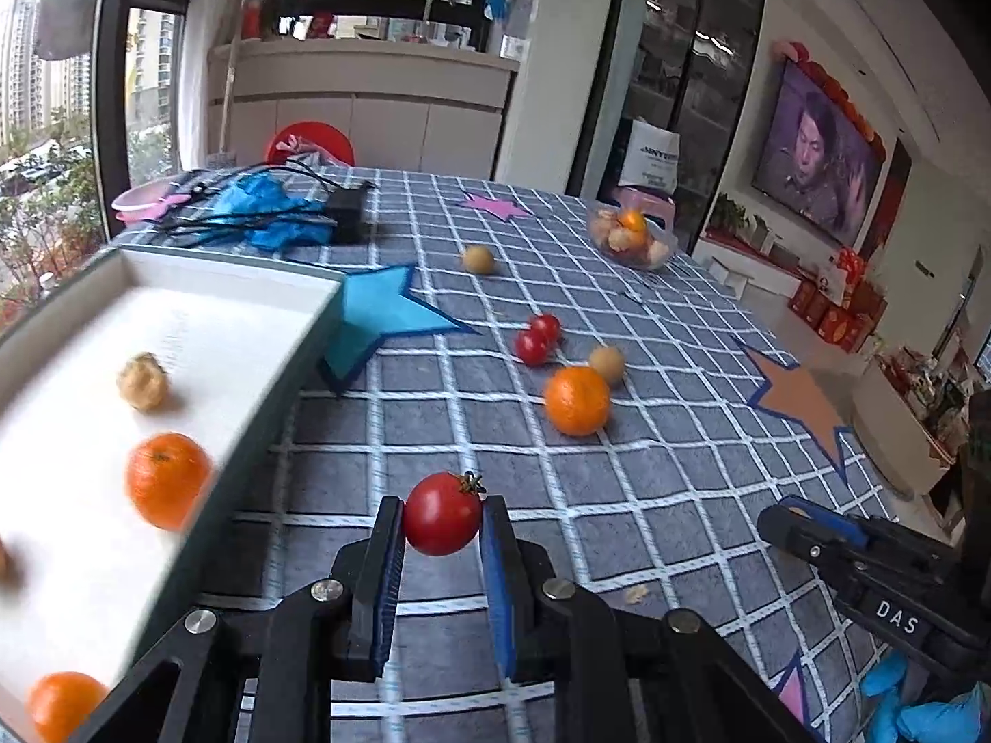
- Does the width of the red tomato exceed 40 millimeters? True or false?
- false
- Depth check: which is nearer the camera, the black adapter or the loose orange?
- the loose orange
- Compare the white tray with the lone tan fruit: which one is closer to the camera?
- the white tray
